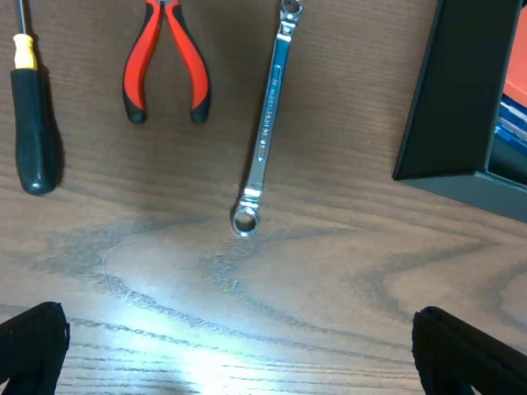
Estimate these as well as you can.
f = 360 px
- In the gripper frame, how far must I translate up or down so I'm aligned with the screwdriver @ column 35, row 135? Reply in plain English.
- That's 1.3cm up, gripper frame.
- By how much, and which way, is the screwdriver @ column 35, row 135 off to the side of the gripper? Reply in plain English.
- Just about 12.2cm to the left.
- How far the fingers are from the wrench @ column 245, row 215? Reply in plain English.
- roughly 14.8cm
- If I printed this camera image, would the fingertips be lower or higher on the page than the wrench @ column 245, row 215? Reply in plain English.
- The fingertips are lower in the camera image.
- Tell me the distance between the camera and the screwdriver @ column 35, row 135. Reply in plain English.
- Depth: 20.9cm.
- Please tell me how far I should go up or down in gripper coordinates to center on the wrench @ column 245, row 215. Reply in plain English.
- Shift 4.5cm down.
